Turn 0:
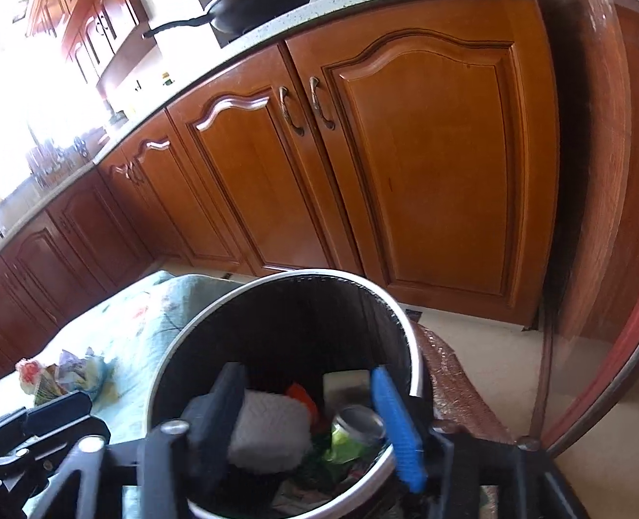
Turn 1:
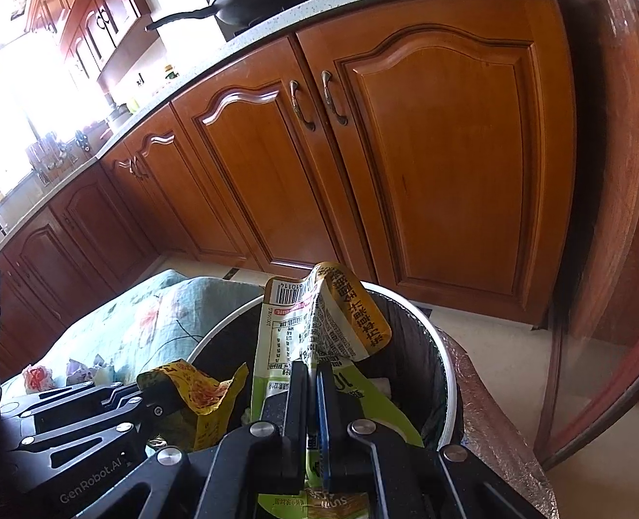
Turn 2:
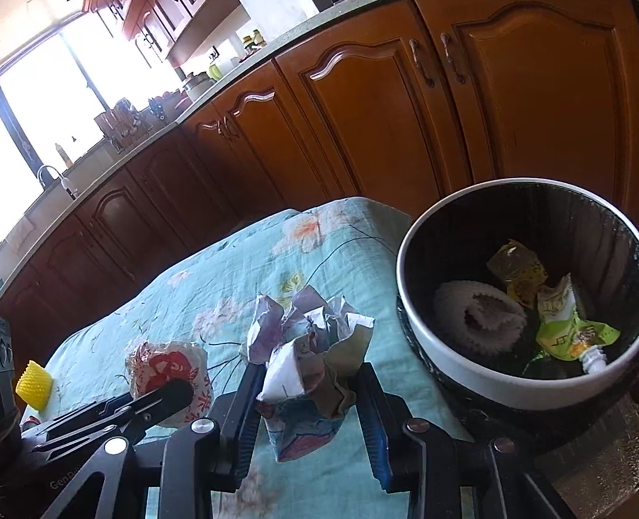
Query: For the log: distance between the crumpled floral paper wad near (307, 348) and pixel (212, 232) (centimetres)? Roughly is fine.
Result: Roughly 173cm.
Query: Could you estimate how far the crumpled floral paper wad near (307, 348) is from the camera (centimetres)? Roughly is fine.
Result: Roughly 11cm from the viewpoint.
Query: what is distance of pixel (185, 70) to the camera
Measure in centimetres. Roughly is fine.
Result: 195cm or so.
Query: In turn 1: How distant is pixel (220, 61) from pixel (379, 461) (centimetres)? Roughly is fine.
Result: It's about 74cm.
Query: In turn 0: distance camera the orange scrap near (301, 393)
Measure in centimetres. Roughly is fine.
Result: Around 26cm.
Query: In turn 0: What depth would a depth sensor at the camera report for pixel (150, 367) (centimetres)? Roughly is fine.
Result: I'd say 25cm.
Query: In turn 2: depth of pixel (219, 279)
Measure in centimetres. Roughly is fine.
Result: I'd estimate 38cm.
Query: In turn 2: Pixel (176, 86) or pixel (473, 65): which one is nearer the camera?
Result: Pixel (473, 65) is nearer the lens.
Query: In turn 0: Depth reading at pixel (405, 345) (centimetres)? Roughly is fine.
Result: That's 18cm.
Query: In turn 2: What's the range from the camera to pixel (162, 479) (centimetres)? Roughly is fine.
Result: That's 5cm.
